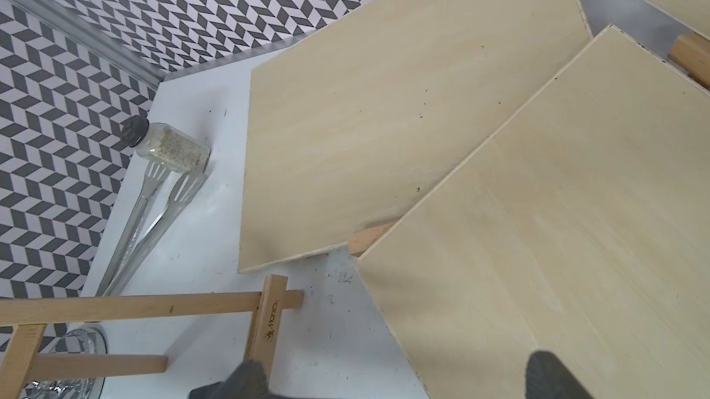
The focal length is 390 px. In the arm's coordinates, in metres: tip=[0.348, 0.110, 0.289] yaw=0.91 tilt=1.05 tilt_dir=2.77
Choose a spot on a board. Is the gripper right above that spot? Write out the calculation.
Board: pixel (379, 101)
Spot straight below the gripper: (502, 386)
Offset right in the picture ≈ -0.088 m
Offset up in the picture ≈ 0.252 m
Picture right, in the arm's axes = (cos(yaw), sin(yaw)) = (cos(0.91), sin(0.91)) = (0.614, 0.790)
Picture up, in the arm's axes = (-sin(yaw), cos(yaw)) = (-0.790, 0.614)
Move = offset right * picture right + offset up * picture up = -0.088 * (0.614, 0.790) + 0.252 * (-0.790, 0.614) = (-0.253, 0.085) m
Goal = tip + move = (0.348, 0.110) + (-0.253, 0.085) = (0.095, 0.195) m
Length of the move = sqrt((-0.253)^2 + 0.085^2) = 0.267 m
Lined up (within 0.02 m)? 0.267 >= 0.02, so no
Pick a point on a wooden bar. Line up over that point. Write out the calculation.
Wooden bar: pixel (176, 306)
Spot straight below the gripper: (502, 386)
Offset right in the picture ≈ -0.241 m
Offset up in the picture ≈ 0.053 m
Picture right, in the arm's axes = (cos(yaw), sin(yaw)) = (cos(0.91), sin(0.91)) = (0.614, 0.790)
Picture up, in the arm's axes = (-sin(yaw), cos(yaw)) = (-0.790, 0.614)
Move = offset right * picture right + offset up * picture up = -0.241 * (0.614, 0.790) + 0.053 * (-0.790, 0.614) = (-0.190, -0.158) m
Goal = tip + move = (0.348, 0.110) + (-0.190, -0.158) = (0.158, -0.048) m
Length of the move = sqrt((-0.190)^2 + (-0.158)^2) = 0.247 m
Already lined up (within 0.02 m)? 0.247 >= 0.02, so no
